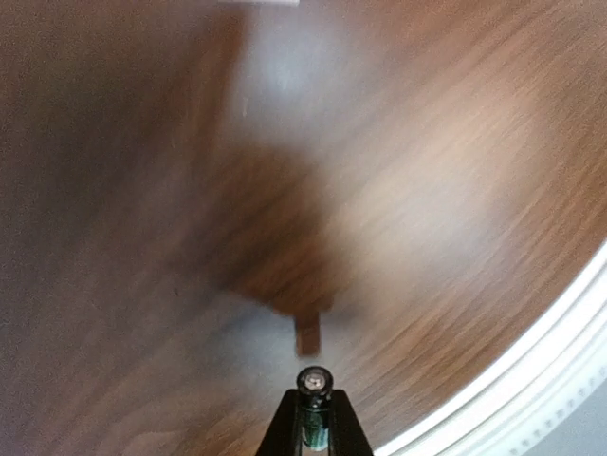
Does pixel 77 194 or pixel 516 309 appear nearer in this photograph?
pixel 77 194

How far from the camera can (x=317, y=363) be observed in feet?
0.407

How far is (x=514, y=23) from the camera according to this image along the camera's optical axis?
88 millimetres

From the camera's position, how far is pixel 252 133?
0.095 metres

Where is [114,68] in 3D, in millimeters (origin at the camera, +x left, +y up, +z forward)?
(66, 56, 83)

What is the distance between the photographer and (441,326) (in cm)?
12.5

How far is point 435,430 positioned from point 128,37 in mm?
228

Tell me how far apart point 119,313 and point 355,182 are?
10.3 cm

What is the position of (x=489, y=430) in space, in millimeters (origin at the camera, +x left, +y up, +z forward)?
(-113, -122, 156)

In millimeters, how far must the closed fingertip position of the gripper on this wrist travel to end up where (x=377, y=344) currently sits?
41

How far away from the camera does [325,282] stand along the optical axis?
113mm

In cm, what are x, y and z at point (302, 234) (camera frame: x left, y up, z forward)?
(0.3, 0.1, 10.7)

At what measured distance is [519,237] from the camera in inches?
4.56

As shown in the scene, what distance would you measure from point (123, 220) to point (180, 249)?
24mm

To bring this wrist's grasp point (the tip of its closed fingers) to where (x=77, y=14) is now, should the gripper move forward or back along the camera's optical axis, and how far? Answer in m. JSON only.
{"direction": "back", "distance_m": 0.020}

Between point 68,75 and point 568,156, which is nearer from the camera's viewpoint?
point 68,75

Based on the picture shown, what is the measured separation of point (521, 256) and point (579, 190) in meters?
0.046

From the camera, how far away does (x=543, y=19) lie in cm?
8.7

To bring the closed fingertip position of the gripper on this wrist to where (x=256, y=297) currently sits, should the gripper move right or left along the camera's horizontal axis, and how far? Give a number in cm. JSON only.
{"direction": "left", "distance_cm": 2.1}

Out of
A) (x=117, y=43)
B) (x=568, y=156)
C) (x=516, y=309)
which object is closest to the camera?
(x=117, y=43)

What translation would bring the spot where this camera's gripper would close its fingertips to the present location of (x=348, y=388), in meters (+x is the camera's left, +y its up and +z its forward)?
(-0.015, -0.013, 0.037)

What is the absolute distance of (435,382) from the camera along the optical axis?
0.135 metres

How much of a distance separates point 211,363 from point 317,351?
0.143 feet

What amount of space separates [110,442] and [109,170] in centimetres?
15.5

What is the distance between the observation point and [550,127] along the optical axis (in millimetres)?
102

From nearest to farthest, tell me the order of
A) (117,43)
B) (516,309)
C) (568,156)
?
(117,43) < (568,156) < (516,309)

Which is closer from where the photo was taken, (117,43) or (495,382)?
(117,43)
